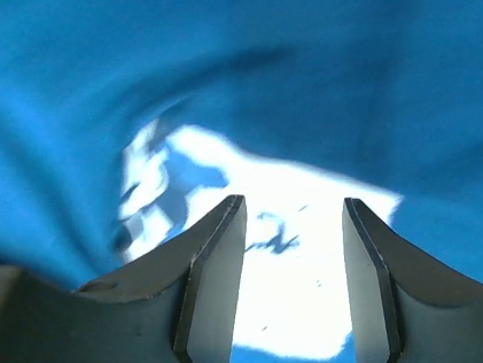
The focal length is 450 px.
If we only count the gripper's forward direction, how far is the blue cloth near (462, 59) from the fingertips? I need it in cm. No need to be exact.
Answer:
3 cm
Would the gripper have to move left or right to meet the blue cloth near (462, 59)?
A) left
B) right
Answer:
B)
